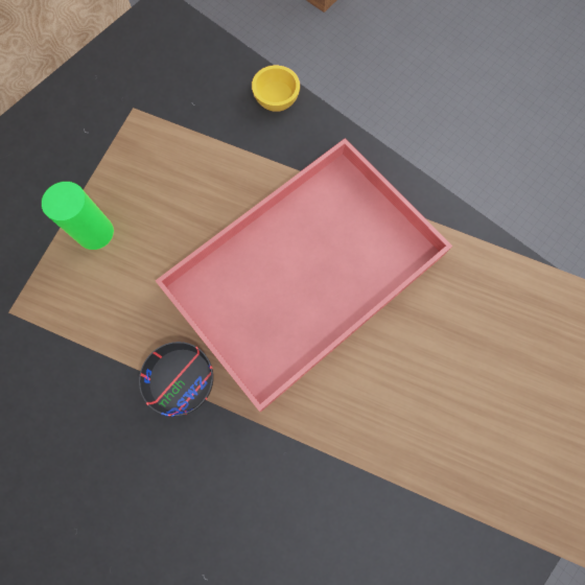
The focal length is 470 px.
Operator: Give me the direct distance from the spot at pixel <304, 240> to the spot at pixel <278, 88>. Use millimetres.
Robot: ~197 millimeters
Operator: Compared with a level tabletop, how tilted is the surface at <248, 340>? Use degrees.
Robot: ~0°
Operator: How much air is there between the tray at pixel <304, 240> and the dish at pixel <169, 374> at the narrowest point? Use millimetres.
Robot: ~6 millimeters
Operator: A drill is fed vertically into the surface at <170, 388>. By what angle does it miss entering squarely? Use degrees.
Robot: ~0°
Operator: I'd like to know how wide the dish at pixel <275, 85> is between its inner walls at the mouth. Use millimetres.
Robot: ~46 millimeters
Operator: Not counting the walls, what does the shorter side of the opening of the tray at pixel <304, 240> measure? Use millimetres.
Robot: ~155 millimeters
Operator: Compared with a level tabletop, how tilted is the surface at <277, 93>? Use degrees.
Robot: ~0°
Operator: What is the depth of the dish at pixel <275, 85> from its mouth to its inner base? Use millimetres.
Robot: ~16 millimeters
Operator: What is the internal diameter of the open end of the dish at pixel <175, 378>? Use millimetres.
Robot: ~66 millimeters
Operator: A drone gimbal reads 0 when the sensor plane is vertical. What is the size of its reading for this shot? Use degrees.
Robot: ~74°
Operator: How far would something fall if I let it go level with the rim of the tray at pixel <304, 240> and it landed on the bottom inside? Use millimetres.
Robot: ~20 millimeters
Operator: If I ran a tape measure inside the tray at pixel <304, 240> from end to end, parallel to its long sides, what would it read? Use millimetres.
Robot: ~244 millimeters
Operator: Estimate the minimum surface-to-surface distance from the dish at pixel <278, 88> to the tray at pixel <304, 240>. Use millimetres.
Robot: ~78 millimeters
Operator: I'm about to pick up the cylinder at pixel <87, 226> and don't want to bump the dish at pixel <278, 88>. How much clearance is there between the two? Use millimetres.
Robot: ~214 millimeters
